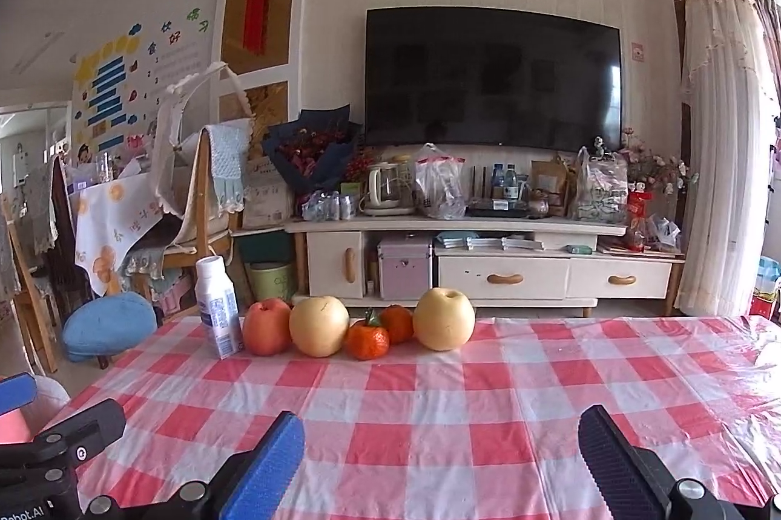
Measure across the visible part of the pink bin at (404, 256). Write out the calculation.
True size: about 20.8 cm
Edges: (379, 267), (431, 267)
Size in pixels = 431 - 379 = 52 px
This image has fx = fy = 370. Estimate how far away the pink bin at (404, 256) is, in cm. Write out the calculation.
Depth = focal length * true size / size in pixels = 370 * 20.8 / 52 = 148.0 cm
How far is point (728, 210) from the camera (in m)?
1.22
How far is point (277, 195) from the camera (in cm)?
150.5
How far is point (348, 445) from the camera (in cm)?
31.4
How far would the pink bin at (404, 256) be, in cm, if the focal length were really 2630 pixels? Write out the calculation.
Depth = focal length * true size / size in pixels = 2630 * 20.8 / 52 = 1052.0 cm
